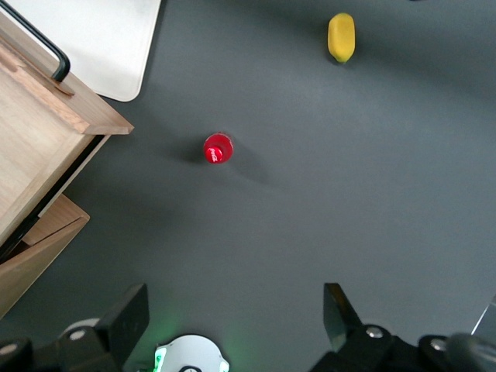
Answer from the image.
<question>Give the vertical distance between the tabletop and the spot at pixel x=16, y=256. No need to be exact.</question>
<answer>23cm</answer>
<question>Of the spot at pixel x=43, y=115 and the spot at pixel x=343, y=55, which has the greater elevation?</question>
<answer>The spot at pixel x=43, y=115</answer>
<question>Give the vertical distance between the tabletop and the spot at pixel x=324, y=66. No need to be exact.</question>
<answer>0cm</answer>
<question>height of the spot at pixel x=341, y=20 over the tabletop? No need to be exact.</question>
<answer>4cm</answer>
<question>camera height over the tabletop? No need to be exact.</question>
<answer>65cm</answer>
